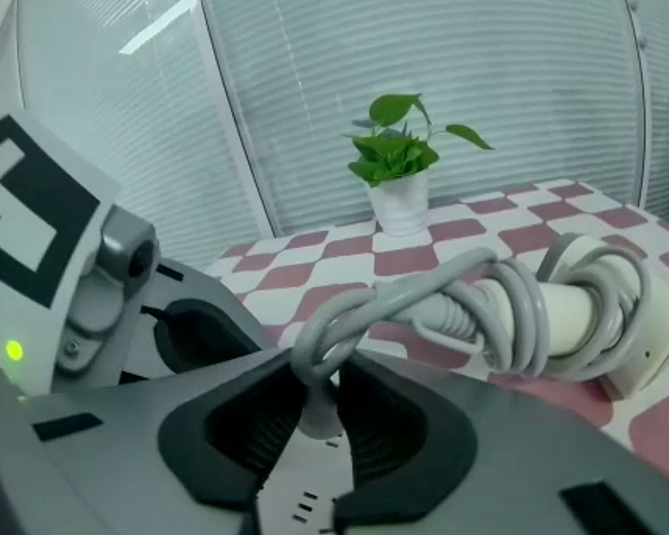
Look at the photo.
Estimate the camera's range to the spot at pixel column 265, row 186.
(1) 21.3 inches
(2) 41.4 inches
(1) 21.3 inches
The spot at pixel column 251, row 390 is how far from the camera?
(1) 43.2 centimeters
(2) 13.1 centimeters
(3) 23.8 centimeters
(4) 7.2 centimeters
(4) 7.2 centimeters
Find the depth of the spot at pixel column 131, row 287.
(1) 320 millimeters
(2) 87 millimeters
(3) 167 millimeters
(2) 87 millimeters
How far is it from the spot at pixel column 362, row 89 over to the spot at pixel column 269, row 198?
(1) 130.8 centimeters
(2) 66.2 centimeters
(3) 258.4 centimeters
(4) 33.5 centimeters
(4) 33.5 centimeters
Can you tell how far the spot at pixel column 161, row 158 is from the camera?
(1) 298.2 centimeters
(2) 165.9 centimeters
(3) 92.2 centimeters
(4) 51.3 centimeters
(4) 51.3 centimeters
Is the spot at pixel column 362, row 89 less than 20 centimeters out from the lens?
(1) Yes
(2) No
(2) No
